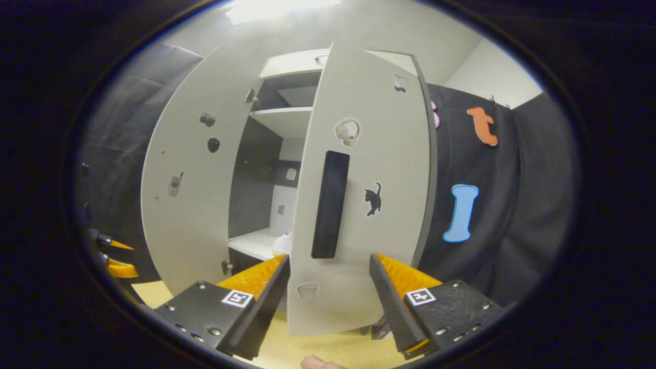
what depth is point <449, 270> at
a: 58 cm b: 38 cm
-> a
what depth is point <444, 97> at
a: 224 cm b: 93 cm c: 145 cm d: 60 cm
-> d
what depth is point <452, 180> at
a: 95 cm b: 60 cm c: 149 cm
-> b
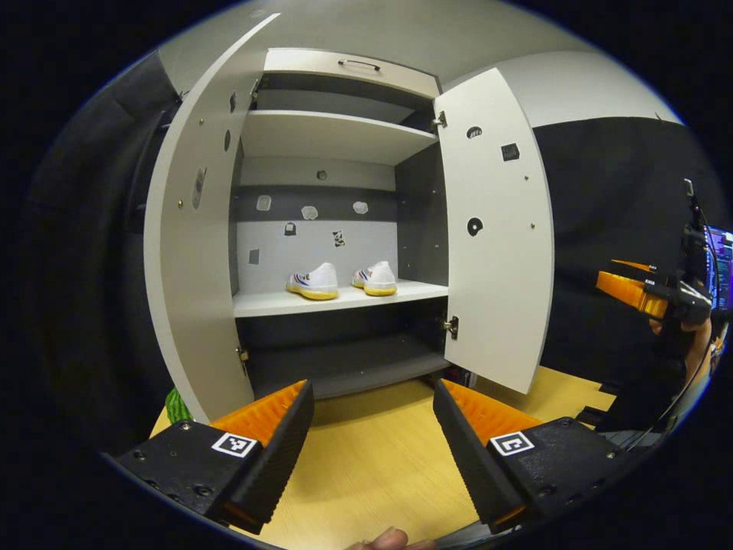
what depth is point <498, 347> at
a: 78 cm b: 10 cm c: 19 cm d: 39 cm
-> d
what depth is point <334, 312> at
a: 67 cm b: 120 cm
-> a
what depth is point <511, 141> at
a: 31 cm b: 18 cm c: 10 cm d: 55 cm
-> a
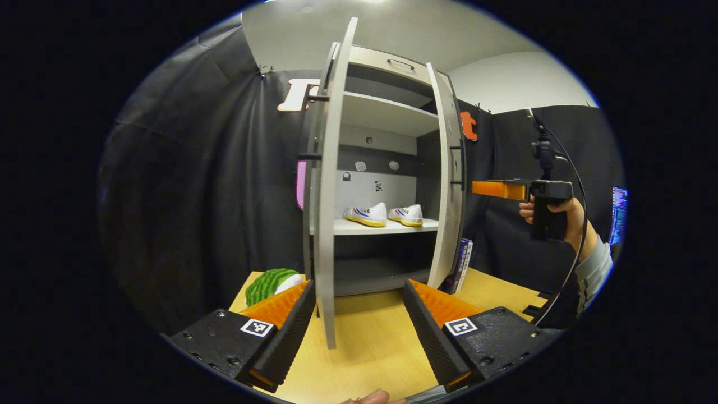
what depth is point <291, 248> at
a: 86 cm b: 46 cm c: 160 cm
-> a
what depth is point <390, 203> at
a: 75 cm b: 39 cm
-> a
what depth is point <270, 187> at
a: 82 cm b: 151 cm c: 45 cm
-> a
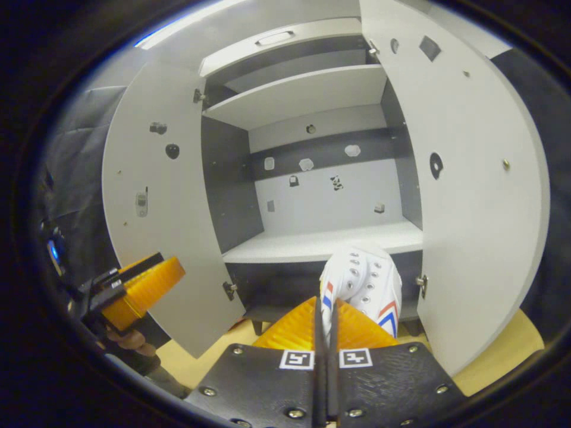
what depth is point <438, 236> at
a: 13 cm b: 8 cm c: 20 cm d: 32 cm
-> c
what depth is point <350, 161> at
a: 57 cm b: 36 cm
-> a
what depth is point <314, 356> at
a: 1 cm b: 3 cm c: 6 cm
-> c
